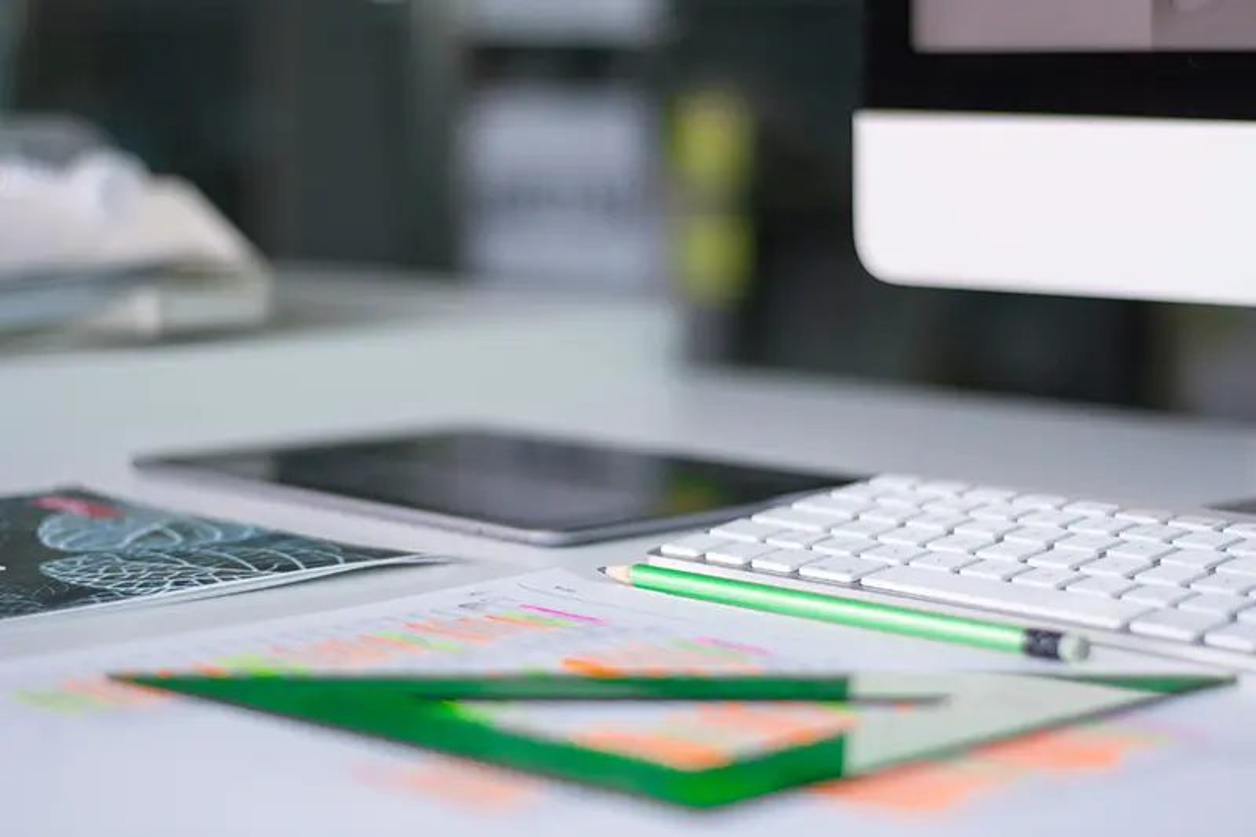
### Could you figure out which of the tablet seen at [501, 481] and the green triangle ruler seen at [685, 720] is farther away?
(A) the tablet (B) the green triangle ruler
A

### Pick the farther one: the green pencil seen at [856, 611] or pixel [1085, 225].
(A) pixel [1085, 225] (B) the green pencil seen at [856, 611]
A

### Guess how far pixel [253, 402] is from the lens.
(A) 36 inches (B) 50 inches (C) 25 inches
B

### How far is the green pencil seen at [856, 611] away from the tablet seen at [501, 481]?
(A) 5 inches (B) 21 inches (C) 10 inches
C

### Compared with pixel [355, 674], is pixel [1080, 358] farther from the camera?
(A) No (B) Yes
B

